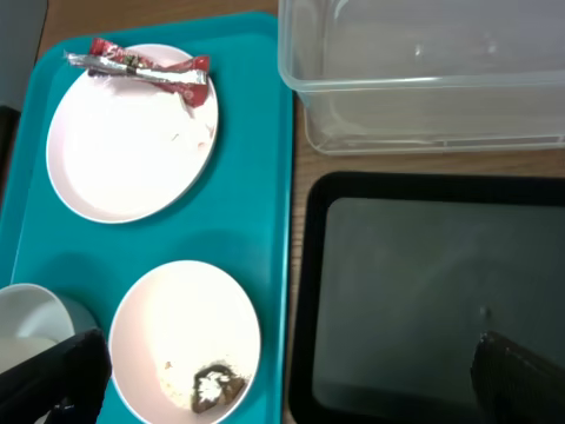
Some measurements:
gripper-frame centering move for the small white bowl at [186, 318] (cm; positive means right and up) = [-8.3, -13.4]
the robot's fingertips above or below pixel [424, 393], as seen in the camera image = above
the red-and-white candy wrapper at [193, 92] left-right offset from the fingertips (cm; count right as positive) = -9.2
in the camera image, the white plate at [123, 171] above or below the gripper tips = above
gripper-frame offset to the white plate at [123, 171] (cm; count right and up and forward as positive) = [-16.6, -5.0, 28.7]
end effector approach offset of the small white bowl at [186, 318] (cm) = 16.9
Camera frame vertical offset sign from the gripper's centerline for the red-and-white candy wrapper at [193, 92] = up
